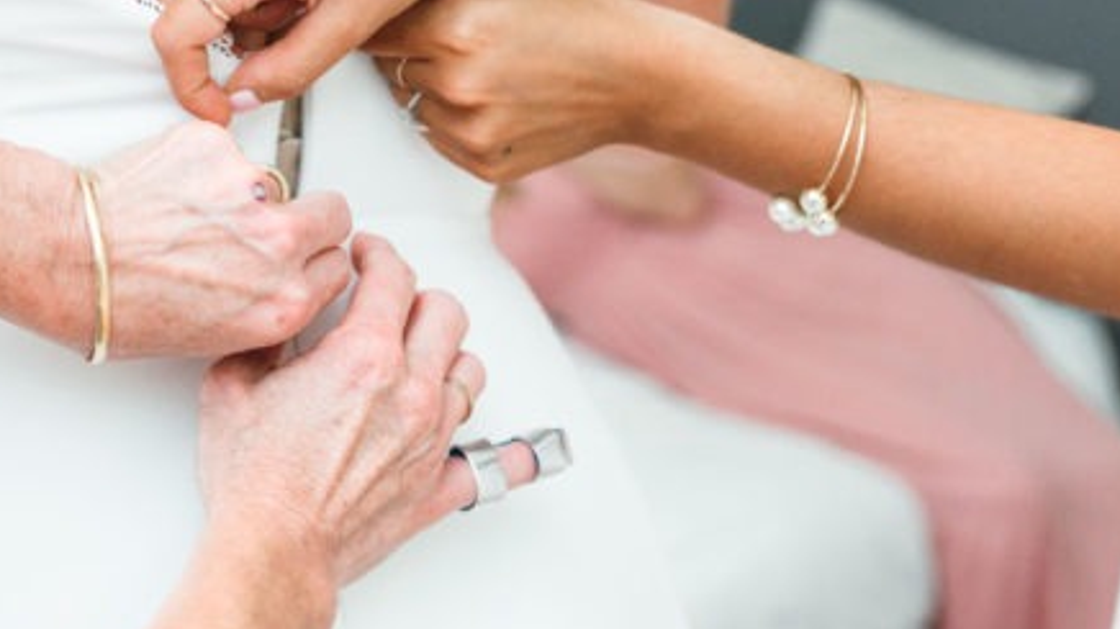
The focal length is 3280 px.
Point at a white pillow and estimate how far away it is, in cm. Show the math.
Position in the image: (933, 57)
Edges: (807, 21), (1090, 101)
Size in pixels = sqrt((1090 - 807)**2 + (101 - 21)**2) = 294 px
True size ~ 30.1 cm
Depth = focal length * true size / size in pixels = 3280 * 30.1 / 294 = 335.8 cm
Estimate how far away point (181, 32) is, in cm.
115.9
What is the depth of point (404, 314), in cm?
119.7
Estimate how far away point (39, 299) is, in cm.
112.7
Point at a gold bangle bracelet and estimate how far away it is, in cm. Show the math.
Position in the image: (98, 268)
Edges: (88, 170), (104, 360)
Size in pixels = sqrt((104 - 88)**2 + (360 - 170)**2) = 191 px
True size ~ 6.6 cm
Depth = focal length * true size / size in pixels = 3280 * 6.6 / 191 = 113.3 cm
